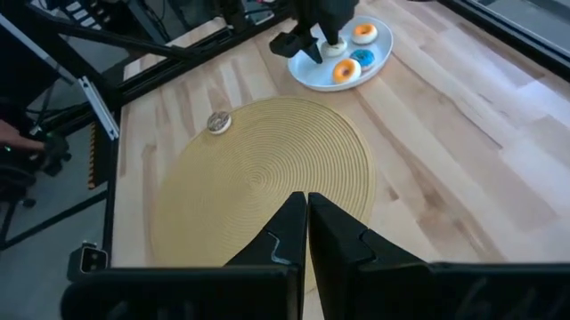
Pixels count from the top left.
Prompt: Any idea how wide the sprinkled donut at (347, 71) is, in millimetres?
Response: Approx. 46 mm.

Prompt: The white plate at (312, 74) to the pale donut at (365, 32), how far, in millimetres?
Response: Approx. 131 mm.

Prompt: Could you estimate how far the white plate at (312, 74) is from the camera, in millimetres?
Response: Approx. 552 mm.

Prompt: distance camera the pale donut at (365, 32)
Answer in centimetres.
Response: Approx. 55.3 cm.

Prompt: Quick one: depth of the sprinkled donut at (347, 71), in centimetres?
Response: Approx. 49.8 cm.

